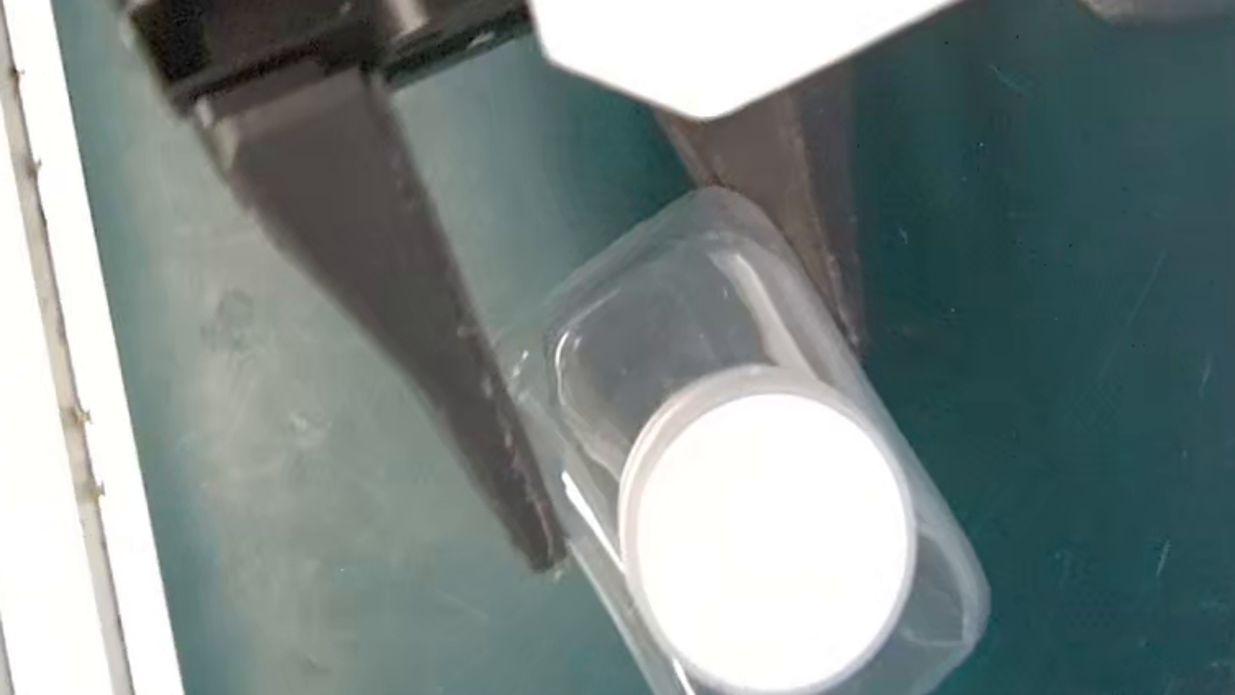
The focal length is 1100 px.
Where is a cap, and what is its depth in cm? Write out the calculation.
Position in the image: (768, 546)
Edge pixels: (628, 580), (906, 487)
Size in pixels = sqrt((906 - 628)**2 + (580 - 487)**2) = 293 px
Actual size ~ 3.8 cm
Distance from the camera = focal length * actual size / size in pixels = 1100 * 3.8 / 293 = 14.3 cm
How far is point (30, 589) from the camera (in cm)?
29.5
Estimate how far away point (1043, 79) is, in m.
0.328
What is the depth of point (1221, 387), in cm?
32.8
